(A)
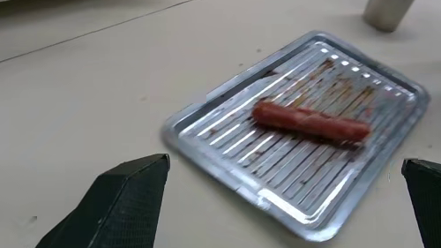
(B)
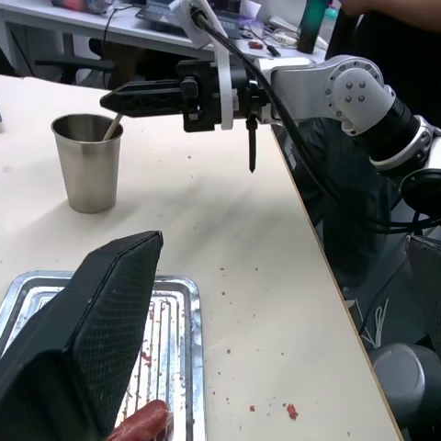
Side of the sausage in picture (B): left.
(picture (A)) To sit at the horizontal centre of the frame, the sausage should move left.
